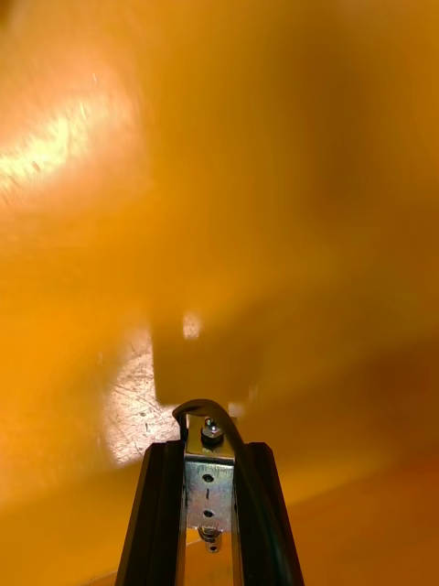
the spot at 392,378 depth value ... 115 millimetres.
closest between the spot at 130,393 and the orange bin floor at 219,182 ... The orange bin floor at 219,182.
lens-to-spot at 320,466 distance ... 129 millimetres.
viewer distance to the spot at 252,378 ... 110 millimetres.
